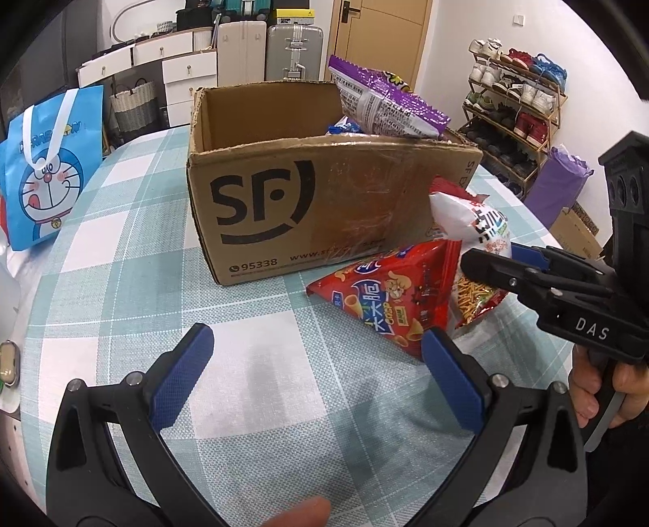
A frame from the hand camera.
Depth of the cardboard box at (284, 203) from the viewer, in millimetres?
Relative to the camera, the cardboard box at (284, 203) sits at a depth of 151 mm.
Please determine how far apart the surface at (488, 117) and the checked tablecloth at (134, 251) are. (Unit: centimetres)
Between the surface at (488, 117) and the checked tablecloth at (134, 251), the distance is 219.4 cm.
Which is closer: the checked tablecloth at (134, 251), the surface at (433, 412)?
In this photo, of the checked tablecloth at (134, 251) and the surface at (433, 412), the one closer to the camera is the surface at (433, 412).
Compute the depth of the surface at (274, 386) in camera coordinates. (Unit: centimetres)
From where the picture was taken, the surface at (274, 386) is about 15.1 cm away.
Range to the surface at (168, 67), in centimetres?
Measured from the camera, the surface at (168, 67) is 116.9 cm away.
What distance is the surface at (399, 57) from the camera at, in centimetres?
The depth of the surface at (399, 57) is 216.8 cm.
